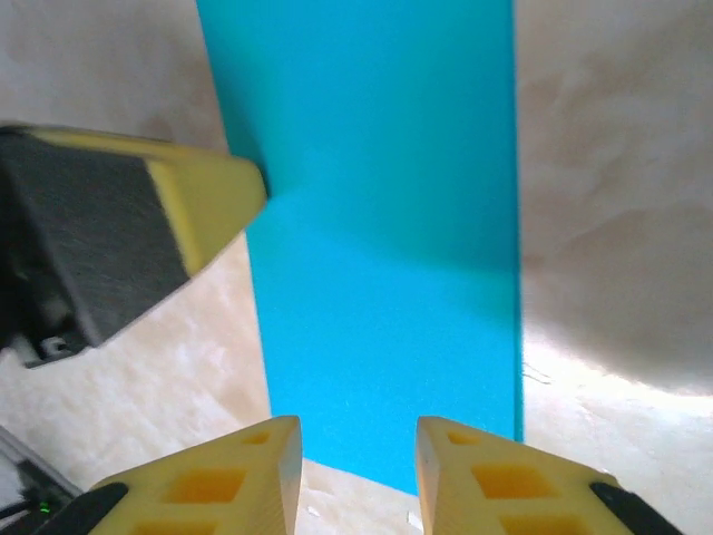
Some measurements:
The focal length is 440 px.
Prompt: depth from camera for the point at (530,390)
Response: 117 mm

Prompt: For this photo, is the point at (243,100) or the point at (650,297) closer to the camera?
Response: the point at (650,297)

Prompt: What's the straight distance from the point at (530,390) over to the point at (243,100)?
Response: 125 mm

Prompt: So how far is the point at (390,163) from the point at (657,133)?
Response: 61 mm

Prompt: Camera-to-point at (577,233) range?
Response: 99 mm

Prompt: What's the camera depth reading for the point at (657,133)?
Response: 86 mm

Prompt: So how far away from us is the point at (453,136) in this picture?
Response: 109 mm

